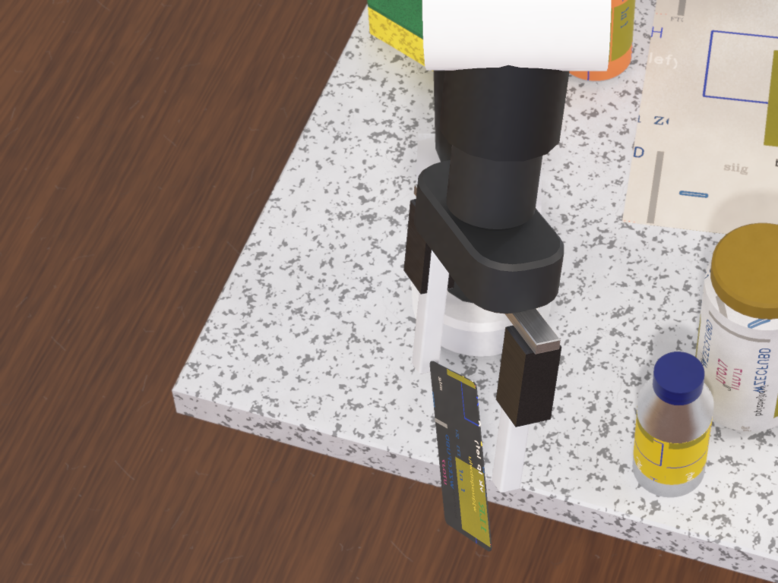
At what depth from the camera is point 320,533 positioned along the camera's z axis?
6.689 ft

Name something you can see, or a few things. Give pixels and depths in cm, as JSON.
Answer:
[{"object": "card", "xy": [460, 454], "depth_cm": 105.7}]

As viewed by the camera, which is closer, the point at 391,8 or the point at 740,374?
the point at 740,374

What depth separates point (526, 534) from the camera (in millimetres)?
2028

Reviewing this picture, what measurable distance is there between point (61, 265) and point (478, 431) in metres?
1.28

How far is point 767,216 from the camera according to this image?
1.47 metres

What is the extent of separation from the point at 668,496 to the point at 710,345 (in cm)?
10.0

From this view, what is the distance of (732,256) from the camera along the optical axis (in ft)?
4.20

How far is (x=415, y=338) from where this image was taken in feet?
3.51

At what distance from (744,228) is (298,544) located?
844 millimetres

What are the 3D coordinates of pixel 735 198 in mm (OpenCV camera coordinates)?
(238, -64, 1481)

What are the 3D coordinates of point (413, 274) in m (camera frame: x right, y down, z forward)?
(0.012, -0.008, 1.048)

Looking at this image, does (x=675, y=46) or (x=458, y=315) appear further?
(x=675, y=46)

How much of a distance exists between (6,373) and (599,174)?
86.9 cm

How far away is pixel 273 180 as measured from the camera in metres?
2.31

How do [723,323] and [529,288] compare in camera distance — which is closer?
[529,288]

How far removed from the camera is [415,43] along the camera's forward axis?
5.099ft

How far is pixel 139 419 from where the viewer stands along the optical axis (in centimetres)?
212.6
